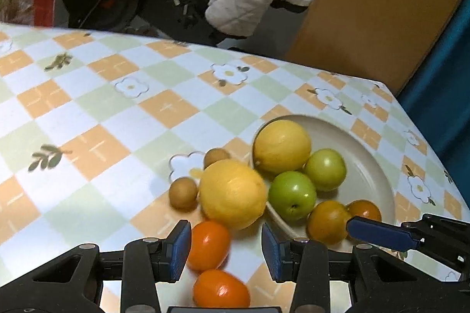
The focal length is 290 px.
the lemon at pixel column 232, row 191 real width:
5.8 cm.
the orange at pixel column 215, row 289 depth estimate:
19.1 cm.
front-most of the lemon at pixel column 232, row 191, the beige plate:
The lemon.
